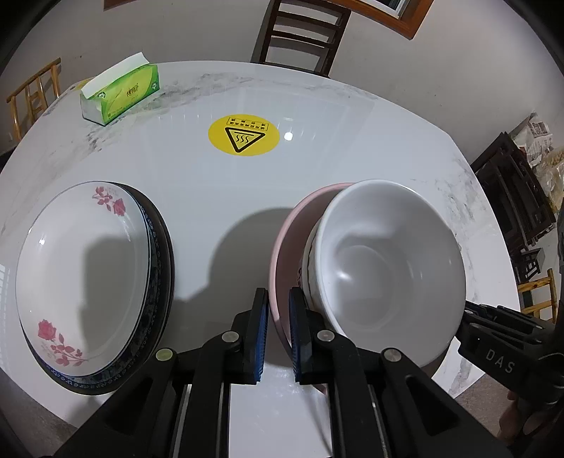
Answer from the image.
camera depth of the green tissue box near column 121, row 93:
22 cm
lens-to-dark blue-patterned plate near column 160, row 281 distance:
14 cm
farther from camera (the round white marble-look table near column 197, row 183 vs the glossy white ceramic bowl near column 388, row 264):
The round white marble-look table
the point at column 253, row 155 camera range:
26 cm
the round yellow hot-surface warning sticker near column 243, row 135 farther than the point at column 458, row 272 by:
16 cm
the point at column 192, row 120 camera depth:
27 cm
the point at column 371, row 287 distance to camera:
15 cm
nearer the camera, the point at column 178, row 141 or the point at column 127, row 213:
The point at column 127, row 213
